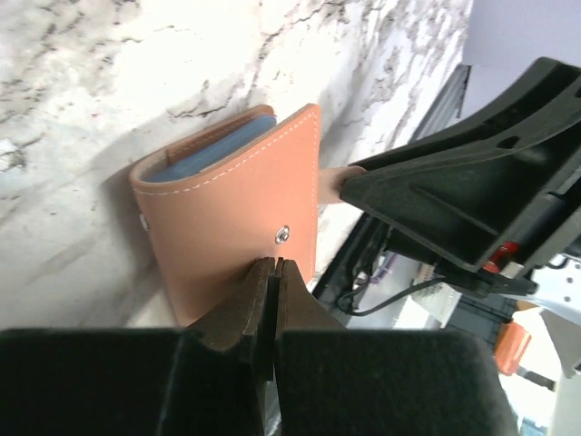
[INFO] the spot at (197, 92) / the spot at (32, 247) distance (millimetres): 70
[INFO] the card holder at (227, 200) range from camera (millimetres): 113
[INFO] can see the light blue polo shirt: N
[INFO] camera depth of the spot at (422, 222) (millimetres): 190
